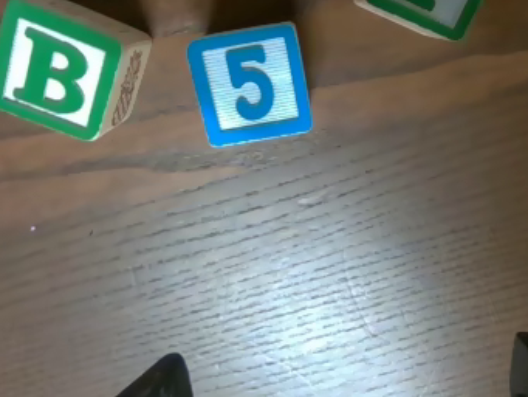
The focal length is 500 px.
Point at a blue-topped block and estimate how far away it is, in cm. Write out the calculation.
Position in the image: (245, 62)
Opposite edges: (240, 31), (259, 140)
Size in the image = √((259 − 240)² + (140 − 31)²) = 111 px
Real size ≈ 2.9 cm
Distance = focal length × real size / size in the image = 500 × 2.9 / 111 = 13.1 cm
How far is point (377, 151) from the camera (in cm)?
17.9
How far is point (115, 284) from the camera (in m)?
0.19
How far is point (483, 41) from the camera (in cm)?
16.8
